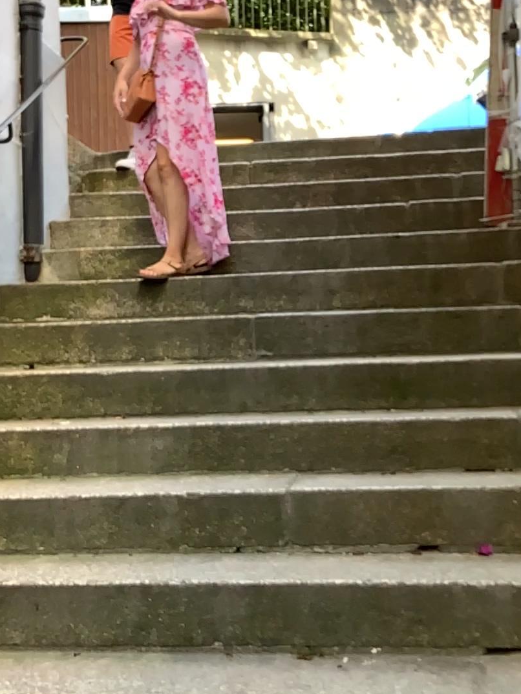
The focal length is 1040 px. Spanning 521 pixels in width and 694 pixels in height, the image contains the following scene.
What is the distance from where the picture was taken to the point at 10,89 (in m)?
4.76

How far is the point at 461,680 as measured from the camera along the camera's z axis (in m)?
2.36

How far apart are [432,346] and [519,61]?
1.57 metres

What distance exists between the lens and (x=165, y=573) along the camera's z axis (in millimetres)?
2811

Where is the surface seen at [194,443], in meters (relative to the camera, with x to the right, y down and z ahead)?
(-0.21, 0.31, 3.40)

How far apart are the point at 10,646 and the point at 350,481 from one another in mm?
1040

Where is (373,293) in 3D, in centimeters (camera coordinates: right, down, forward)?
(45, -21, 410)

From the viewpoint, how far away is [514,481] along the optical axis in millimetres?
3031

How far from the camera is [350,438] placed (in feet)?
11.0

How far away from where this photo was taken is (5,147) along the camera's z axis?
4710mm

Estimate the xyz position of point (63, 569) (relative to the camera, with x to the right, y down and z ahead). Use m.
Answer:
(-0.54, 0.60, 2.89)

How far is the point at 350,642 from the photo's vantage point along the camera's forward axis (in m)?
2.60

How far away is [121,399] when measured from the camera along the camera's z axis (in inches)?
146

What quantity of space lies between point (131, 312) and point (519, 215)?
5.95ft

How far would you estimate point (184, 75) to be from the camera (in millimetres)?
4402
